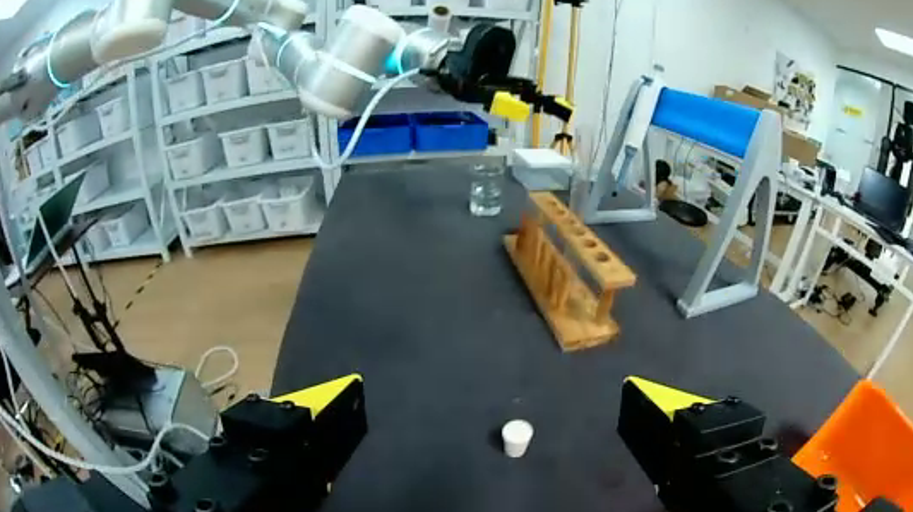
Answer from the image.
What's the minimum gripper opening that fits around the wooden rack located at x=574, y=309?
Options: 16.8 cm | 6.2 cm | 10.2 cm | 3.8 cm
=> 10.2 cm
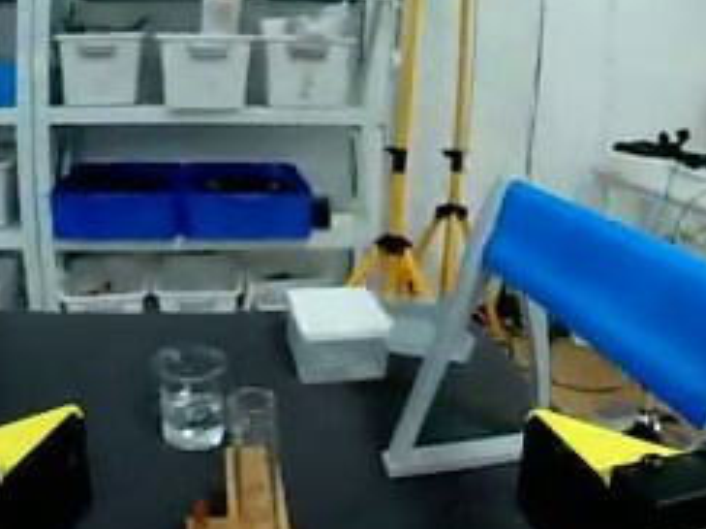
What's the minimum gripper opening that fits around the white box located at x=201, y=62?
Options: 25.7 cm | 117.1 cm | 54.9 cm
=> 25.7 cm
